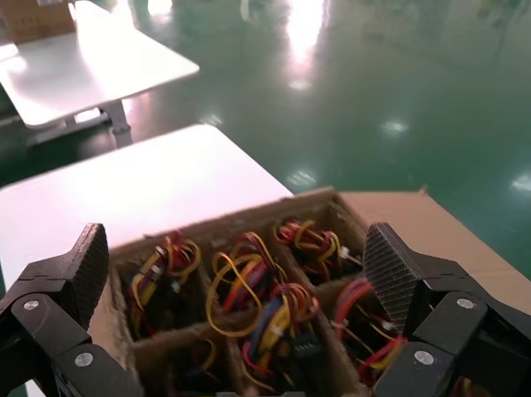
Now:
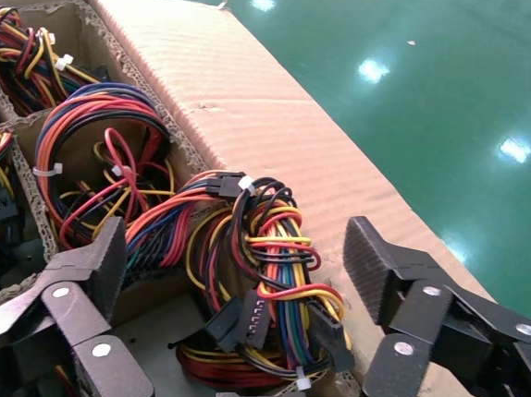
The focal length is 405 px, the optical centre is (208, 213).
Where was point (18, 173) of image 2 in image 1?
[320, 324]
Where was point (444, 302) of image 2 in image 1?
on the gripper
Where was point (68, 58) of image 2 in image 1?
[345, 250]
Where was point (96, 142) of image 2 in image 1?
[366, 304]
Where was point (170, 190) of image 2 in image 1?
hidden
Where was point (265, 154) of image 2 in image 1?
hidden
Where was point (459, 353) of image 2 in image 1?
on the gripper
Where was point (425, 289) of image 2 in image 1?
on the gripper
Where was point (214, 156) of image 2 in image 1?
hidden
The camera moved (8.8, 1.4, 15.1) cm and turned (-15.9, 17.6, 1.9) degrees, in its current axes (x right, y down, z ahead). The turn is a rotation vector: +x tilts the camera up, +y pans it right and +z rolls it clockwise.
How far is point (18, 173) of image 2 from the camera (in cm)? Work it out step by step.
Match in image 1: (320, 324)
Lens distortion: small
With the camera's turn undone = (320, 324) rotated by (15.9, -17.6, -1.9) degrees = (192, 205)
Parallax in x = 192 - 18 = 174 px
Pixels from centre = 192 - 208 = -16 px
Depth = (focal length * move right - pixels from centre * move ahead) / parallax = (405 * 8.8 - (-16) * 15.1) / 174 = (3564 - (-241.6)) / 174 = 3805.6 / 174 = 21.9 cm
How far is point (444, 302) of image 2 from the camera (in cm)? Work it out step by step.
Match in image 1: it moves with the camera, so can't triangulate
Estimated depth ~ 10.0 cm
